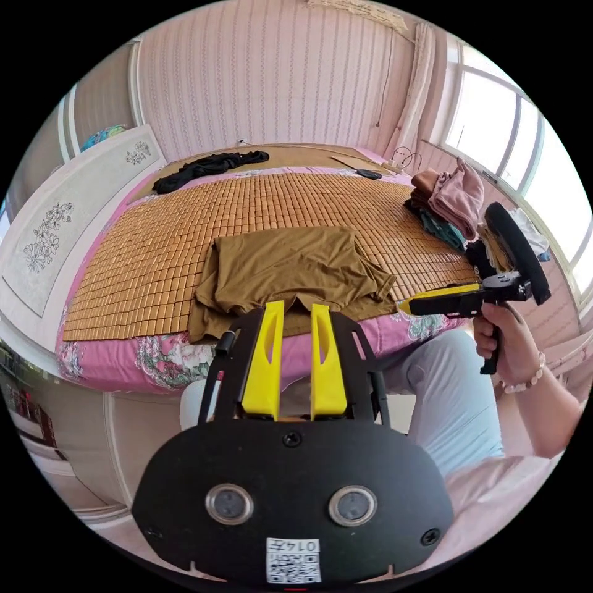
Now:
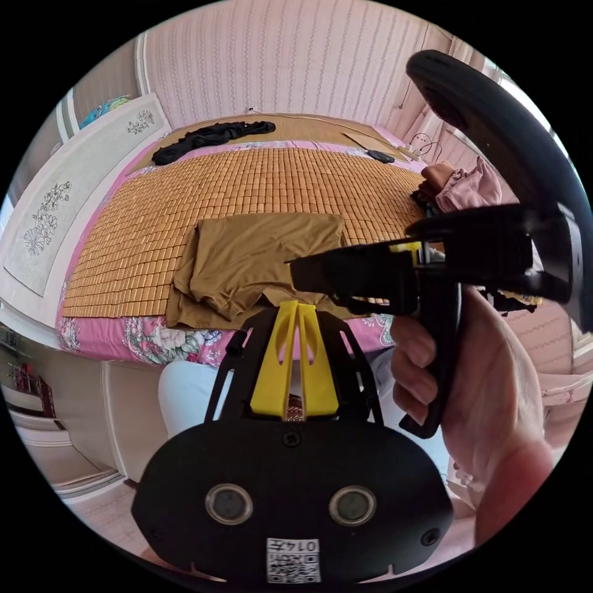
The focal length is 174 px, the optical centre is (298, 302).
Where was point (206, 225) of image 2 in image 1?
[224, 242]
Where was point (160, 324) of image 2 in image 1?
[180, 341]
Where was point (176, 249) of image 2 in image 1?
[193, 266]
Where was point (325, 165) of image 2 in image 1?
[324, 186]
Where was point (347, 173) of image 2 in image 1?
[344, 191]
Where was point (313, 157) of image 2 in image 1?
[311, 180]
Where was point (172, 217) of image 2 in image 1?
[184, 238]
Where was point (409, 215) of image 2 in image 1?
[407, 221]
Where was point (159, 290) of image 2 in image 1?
[177, 307]
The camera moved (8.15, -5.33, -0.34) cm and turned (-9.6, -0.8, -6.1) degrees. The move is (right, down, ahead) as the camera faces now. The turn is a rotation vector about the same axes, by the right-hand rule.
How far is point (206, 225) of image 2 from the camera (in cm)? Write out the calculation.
Same point in image 1: (224, 242)
Lens distortion: too large to triangulate
Depth ≈ 44.0 cm
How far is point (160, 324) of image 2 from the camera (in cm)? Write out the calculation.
Same point in image 1: (180, 341)
Lens distortion: too large to triangulate
Depth ≈ 36.2 cm
